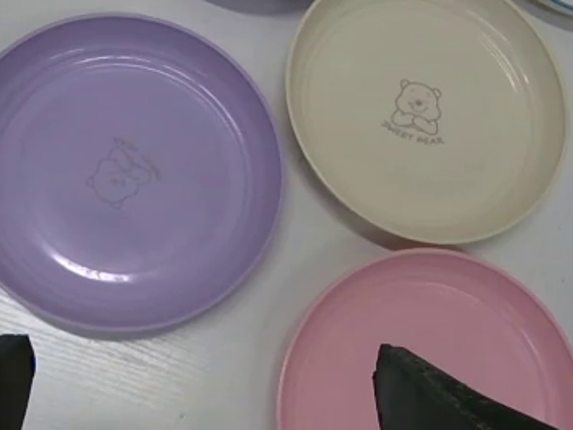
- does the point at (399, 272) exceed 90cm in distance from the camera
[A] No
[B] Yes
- [A] No
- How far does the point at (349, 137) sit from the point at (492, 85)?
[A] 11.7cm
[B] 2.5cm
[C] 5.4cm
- [A] 11.7cm
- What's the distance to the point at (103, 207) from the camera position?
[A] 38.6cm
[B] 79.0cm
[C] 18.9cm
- [A] 38.6cm
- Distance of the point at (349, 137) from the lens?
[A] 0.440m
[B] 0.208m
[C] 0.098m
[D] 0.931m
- [A] 0.440m
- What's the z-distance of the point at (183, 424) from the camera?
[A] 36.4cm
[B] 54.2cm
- [A] 36.4cm
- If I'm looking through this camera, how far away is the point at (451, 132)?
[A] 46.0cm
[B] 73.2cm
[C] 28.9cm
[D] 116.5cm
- [A] 46.0cm
